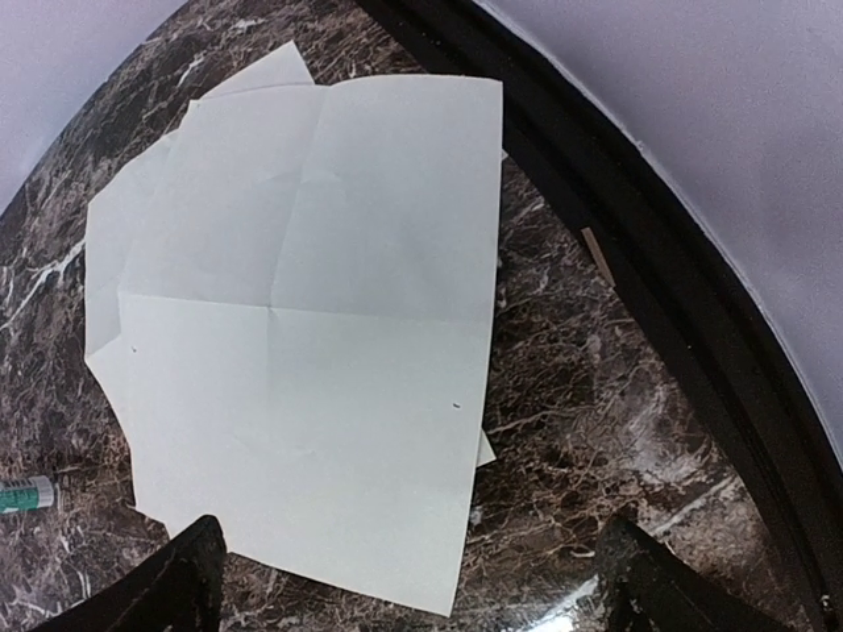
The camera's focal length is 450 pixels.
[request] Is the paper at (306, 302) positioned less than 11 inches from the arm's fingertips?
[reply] Yes.
